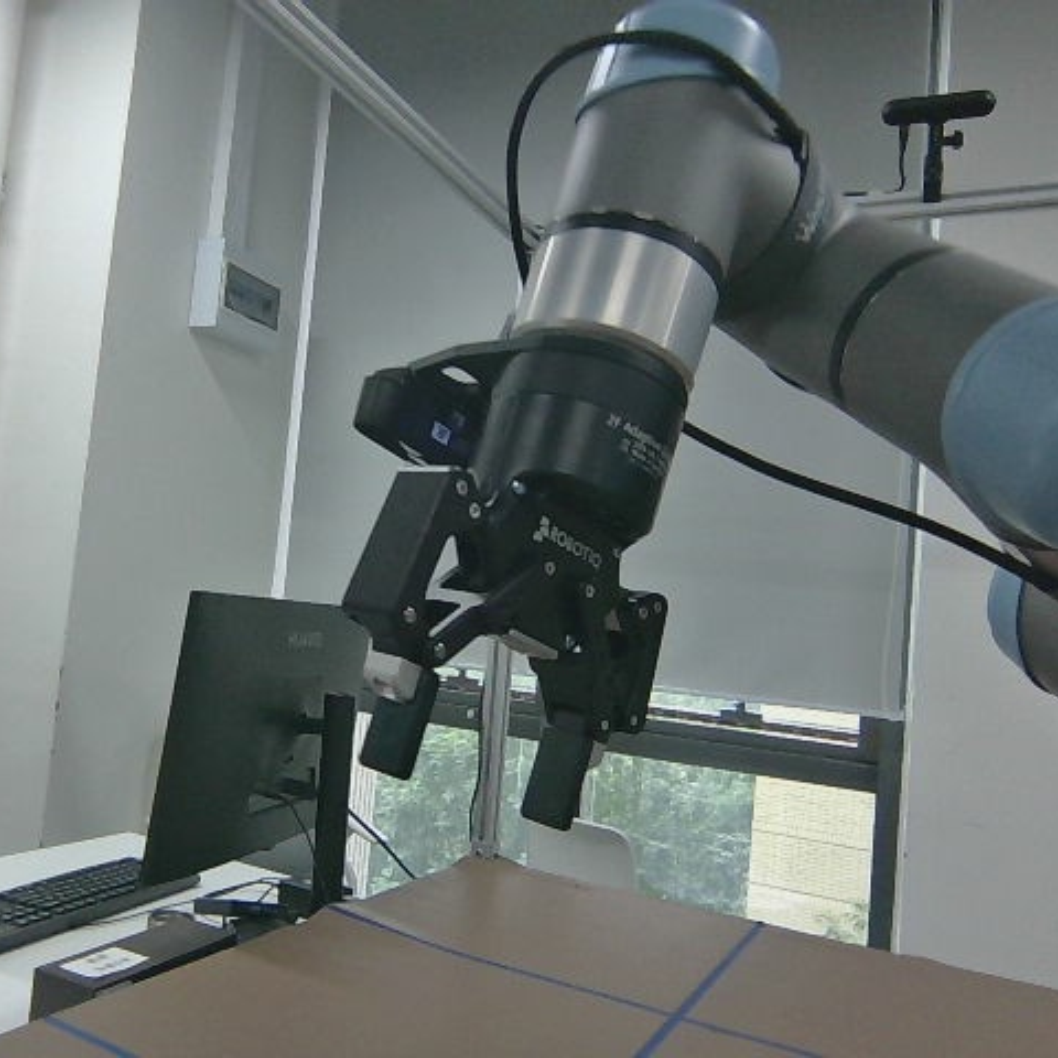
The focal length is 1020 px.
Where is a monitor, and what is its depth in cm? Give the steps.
Position in the image: (254, 765)
Edges: (245, 855), (281, 599)
Size in pixels = sqrt((281 - 245)^2 + (855 - 599)^2) = 259 px
Actual size: about 31.8 cm
Depth = focal length * actual size / size in pixels = 1020 * 31.8 / 259 = 125.2 cm
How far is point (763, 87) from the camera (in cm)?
40.0
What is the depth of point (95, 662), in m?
2.52
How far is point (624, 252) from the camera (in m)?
0.39
